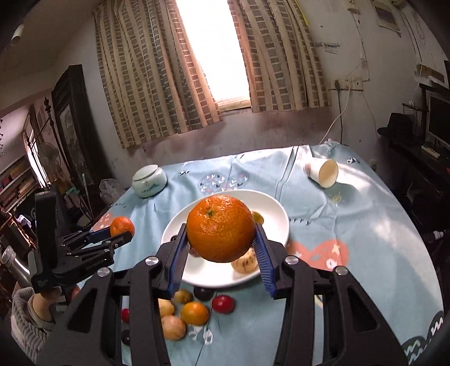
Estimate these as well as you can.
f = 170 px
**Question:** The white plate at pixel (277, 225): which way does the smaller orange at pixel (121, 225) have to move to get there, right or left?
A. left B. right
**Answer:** B

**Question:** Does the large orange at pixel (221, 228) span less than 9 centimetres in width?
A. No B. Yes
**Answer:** B

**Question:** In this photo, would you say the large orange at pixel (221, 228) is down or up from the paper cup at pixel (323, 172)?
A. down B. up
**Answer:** A

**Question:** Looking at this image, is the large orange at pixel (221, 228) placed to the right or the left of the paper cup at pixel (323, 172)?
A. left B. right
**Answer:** A

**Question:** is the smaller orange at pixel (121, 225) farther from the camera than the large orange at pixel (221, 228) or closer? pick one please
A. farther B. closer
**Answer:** A

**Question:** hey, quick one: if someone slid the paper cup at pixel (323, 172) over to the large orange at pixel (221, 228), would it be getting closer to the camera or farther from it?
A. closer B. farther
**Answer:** A

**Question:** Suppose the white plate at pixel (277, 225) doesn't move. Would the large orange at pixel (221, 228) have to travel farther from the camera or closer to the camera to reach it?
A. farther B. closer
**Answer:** A

